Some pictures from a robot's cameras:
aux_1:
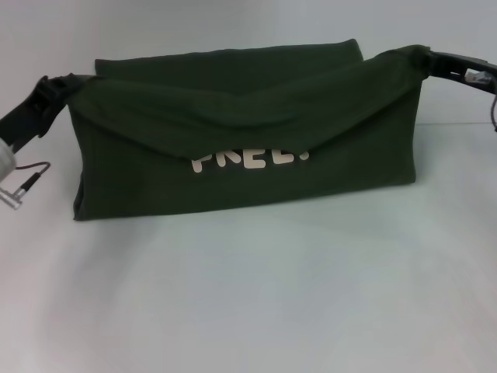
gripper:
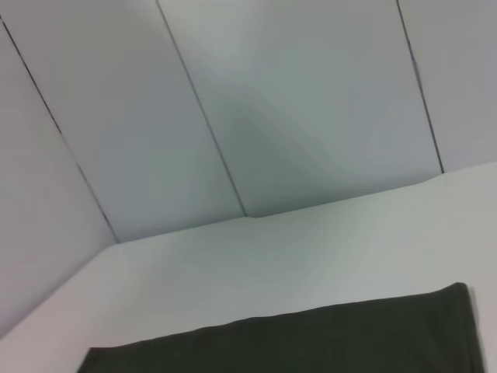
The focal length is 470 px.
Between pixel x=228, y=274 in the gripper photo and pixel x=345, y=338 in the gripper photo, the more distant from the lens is pixel x=228, y=274 in the gripper photo.
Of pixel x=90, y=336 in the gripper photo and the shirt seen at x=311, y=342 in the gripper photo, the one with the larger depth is pixel x=90, y=336 in the gripper photo.
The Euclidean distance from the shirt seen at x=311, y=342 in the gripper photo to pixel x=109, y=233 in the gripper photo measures 74.1 cm.
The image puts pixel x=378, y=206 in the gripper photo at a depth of 79.6 cm.
